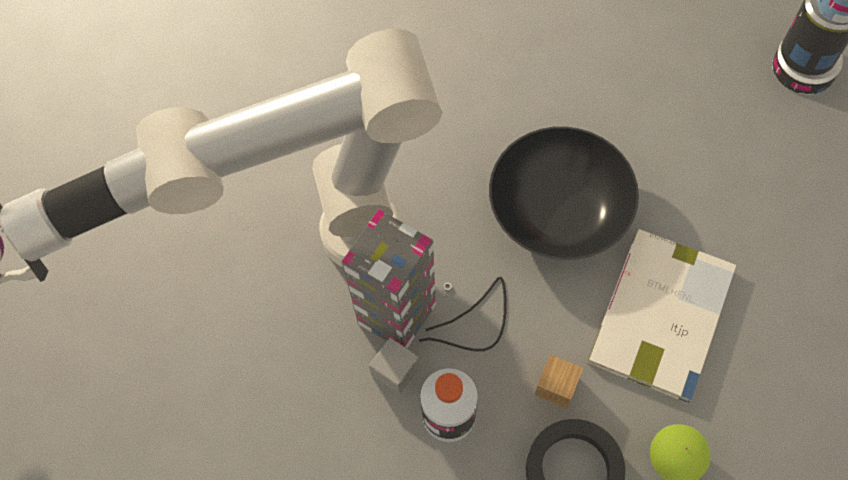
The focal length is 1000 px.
If you measured from the camera, would the spot at pixel [116, 99] or the box at [391, 278] be closer? Reply in plain English.
The box at [391, 278], I think.
depth of the book at [662, 315] relative to the spot at pixel [217, 164], how much more
Reply in plain English.
The gap is 20.3 cm.
how far away is the bottle at [449, 404] from the camera in this shot
Reply in plain English.
Its depth is about 107.2 cm.
What's the camera depth reading for the spot at pixel [671, 293]? Reply in plain English.
Around 121.9 cm.
In this picture, how far from the camera is the spot at pixel [399, 386]? Reply in plain English.
It's about 116.2 cm away.
